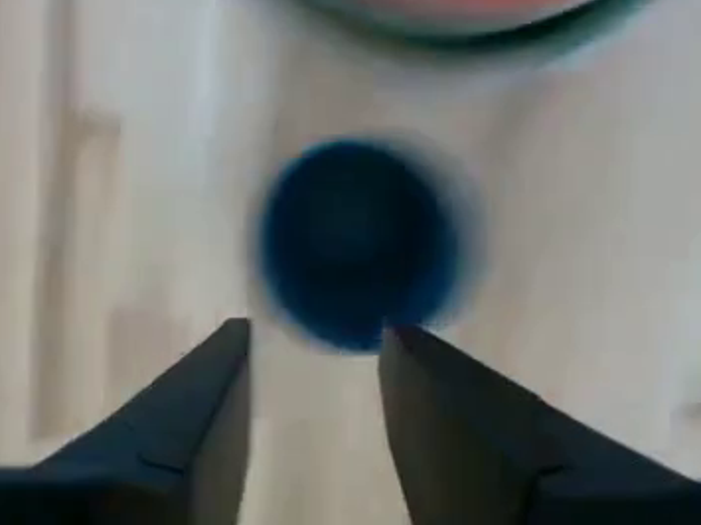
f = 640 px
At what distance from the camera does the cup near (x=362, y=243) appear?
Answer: Judging by eye, the cup near (x=362, y=243) is 33.6 centimetres from the camera.
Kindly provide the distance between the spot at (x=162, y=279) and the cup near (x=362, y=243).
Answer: The spot at (x=162, y=279) and the cup near (x=362, y=243) sit about 10.7 centimetres from each other.
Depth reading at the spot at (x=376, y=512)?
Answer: The depth of the spot at (x=376, y=512) is 36.6 centimetres.
